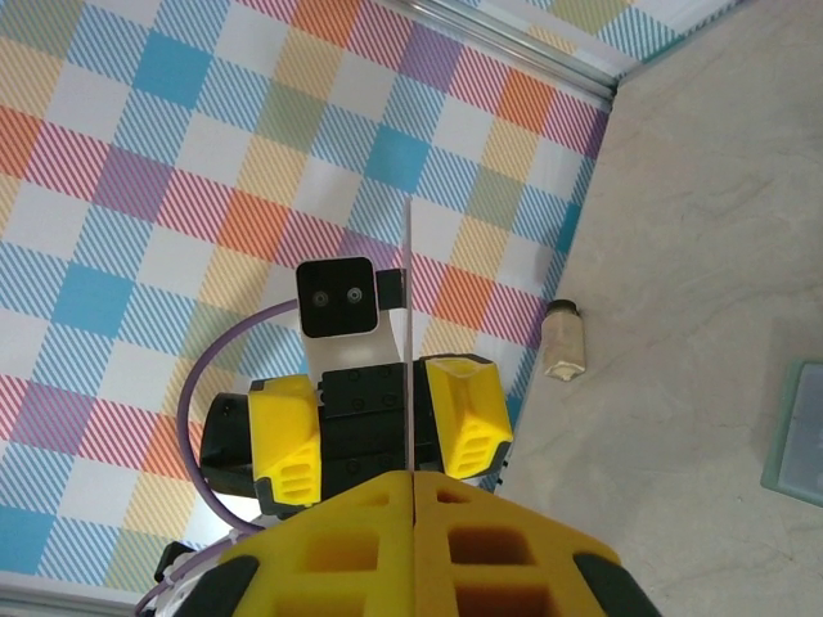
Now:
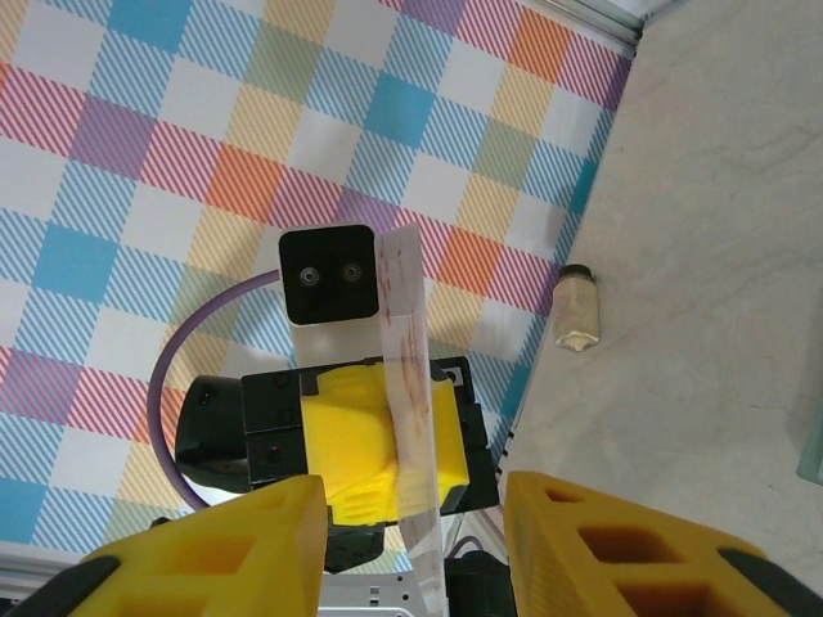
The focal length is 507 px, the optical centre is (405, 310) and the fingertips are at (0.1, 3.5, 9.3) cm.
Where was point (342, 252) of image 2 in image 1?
[347, 278]
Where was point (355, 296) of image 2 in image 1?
[358, 314]
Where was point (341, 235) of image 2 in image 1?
[346, 265]
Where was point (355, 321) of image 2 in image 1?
[359, 335]
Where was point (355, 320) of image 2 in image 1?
[359, 334]
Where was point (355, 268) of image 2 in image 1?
[357, 291]
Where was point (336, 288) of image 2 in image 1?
[342, 308]
